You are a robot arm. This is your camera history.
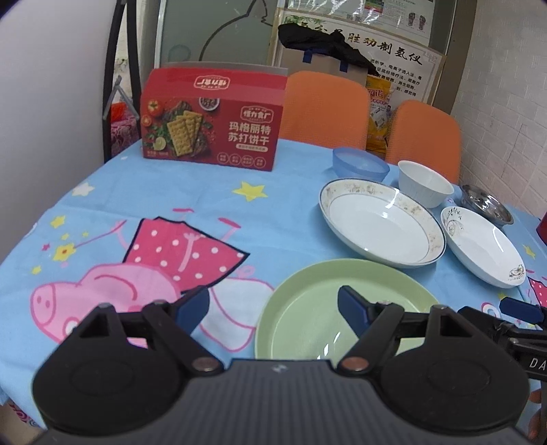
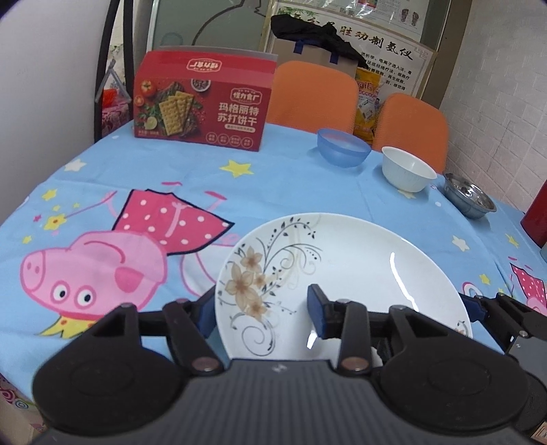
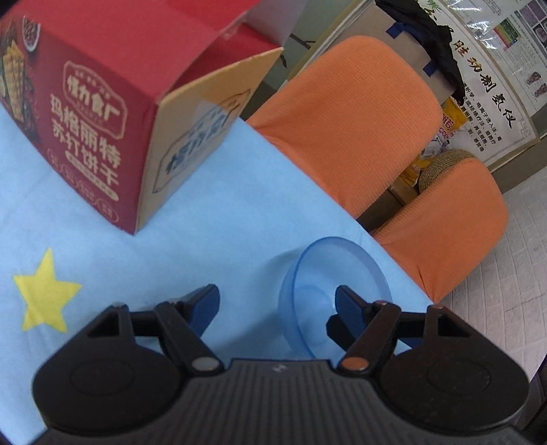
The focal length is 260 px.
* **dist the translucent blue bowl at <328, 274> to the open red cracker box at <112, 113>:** 7.4 inches
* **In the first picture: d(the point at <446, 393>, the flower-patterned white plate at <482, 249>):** 16.5 inches
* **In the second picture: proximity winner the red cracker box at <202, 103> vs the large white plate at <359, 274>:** the large white plate
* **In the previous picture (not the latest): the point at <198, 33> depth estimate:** 44.0 inches
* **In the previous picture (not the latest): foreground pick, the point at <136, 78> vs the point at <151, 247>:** the point at <151, 247>
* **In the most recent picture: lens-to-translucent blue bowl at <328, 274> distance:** 8.2 inches
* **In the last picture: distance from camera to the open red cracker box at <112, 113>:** 2.9 inches
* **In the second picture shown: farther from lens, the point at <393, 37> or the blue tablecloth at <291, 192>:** the point at <393, 37>
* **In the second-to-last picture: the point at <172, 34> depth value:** 43.7 inches
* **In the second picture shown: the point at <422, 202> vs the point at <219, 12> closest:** the point at <422, 202>
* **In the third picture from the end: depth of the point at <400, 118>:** 34.5 inches
